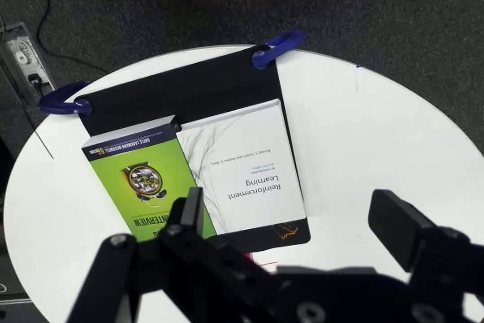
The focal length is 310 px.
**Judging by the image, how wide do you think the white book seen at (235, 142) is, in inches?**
7.1

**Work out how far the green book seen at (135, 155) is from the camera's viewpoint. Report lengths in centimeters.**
55.0

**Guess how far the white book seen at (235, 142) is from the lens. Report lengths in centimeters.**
53.2

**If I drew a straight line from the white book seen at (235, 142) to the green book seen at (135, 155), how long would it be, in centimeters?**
18.1

